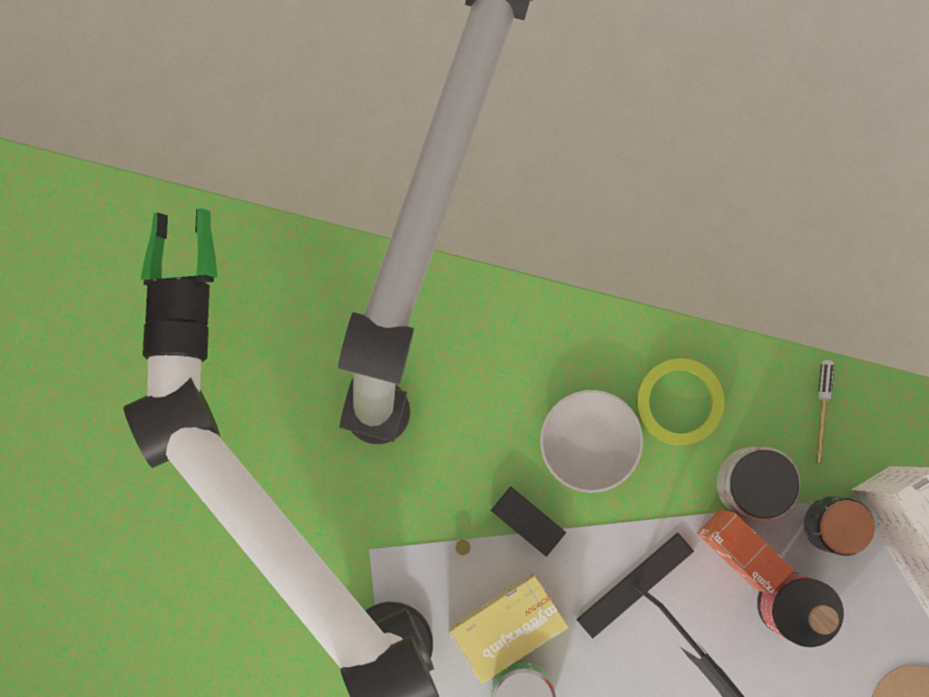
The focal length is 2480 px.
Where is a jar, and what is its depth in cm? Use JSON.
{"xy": [758, 483], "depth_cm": 283.5}
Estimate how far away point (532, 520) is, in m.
2.94
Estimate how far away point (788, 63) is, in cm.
362.5
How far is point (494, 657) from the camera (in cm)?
288.4
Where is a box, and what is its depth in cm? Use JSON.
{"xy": [507, 628], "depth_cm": 288.6}
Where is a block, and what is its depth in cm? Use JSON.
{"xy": [528, 521], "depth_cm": 293.9}
